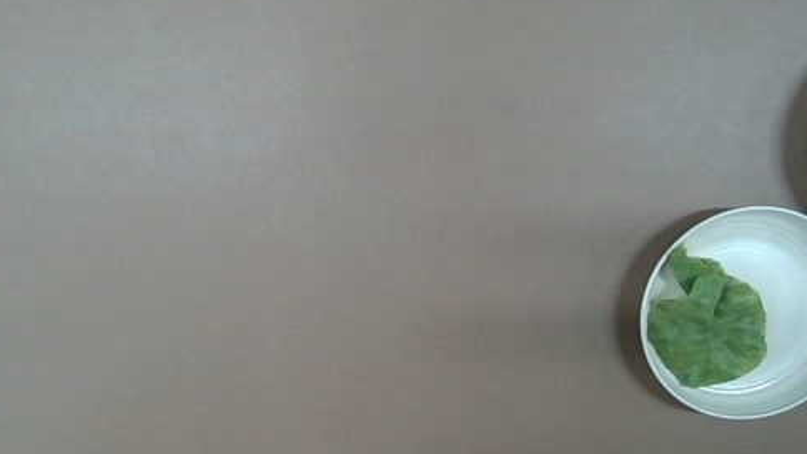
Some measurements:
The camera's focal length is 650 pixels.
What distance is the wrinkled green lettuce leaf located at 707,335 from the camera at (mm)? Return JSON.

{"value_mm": 593}

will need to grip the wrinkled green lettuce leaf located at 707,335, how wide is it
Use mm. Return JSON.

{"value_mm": 114}

